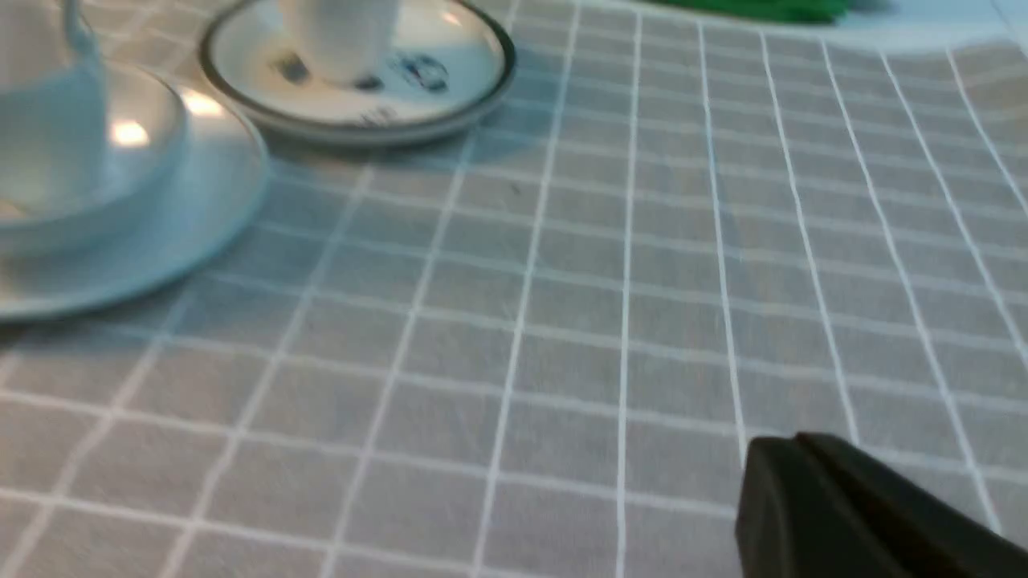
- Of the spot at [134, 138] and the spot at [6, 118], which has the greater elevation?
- It's the spot at [6, 118].
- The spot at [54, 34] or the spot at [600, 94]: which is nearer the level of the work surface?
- It's the spot at [600, 94].
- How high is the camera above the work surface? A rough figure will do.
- It's 24 cm up.
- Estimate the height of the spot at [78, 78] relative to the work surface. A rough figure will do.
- It's 8 cm up.
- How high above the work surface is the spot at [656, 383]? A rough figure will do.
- Its height is 0 cm.
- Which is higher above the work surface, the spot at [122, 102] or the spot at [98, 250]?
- It's the spot at [122, 102].
